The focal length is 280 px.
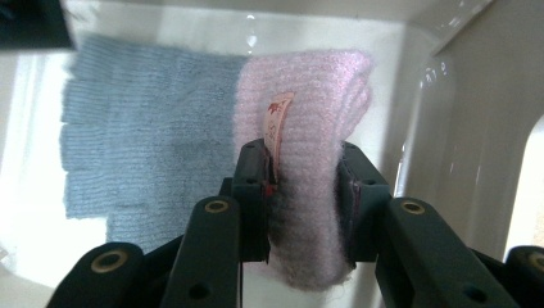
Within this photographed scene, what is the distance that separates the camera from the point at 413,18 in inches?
5.00

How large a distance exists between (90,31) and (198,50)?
0.245 feet

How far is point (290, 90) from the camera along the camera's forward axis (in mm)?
97

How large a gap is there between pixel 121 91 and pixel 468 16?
6.67 inches

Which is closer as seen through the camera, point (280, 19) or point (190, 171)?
point (190, 171)

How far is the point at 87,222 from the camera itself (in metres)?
0.165

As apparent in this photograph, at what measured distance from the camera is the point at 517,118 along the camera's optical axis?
12.0 centimetres

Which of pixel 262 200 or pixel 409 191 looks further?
pixel 409 191

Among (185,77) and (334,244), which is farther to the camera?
(185,77)

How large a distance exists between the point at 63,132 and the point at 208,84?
0.283ft

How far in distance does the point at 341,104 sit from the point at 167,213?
87 mm

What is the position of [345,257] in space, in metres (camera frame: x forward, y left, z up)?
(0.083, -0.022, -0.031)

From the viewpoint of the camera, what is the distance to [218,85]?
131 millimetres

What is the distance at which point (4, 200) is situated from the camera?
17.6cm

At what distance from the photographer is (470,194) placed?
12.3 cm

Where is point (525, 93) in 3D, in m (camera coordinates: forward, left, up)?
(0.120, -0.110, 0.027)

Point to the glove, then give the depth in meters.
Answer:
[308, 168], 0.087 meters

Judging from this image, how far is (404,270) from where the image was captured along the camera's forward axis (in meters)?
0.061
